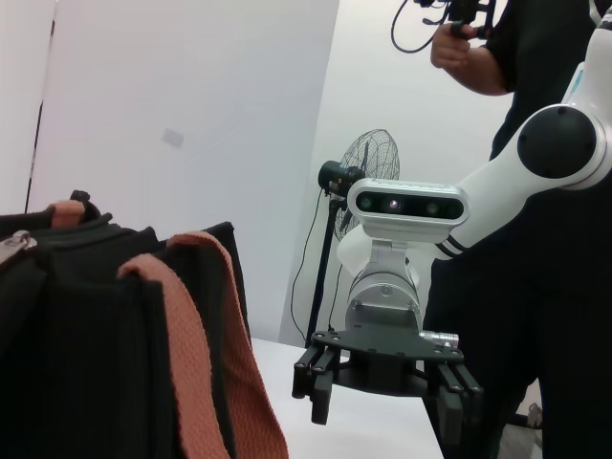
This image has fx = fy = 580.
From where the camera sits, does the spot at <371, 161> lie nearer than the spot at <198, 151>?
No
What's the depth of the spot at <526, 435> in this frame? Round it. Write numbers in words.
Two hundred forty centimetres
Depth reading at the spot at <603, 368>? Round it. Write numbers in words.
Eighty-five centimetres
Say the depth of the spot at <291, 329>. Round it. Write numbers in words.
Two hundred ninety-nine centimetres
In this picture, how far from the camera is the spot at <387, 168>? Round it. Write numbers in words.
Two hundred sixty-seven centimetres
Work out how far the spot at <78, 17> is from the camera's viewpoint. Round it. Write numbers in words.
Eighty-five centimetres
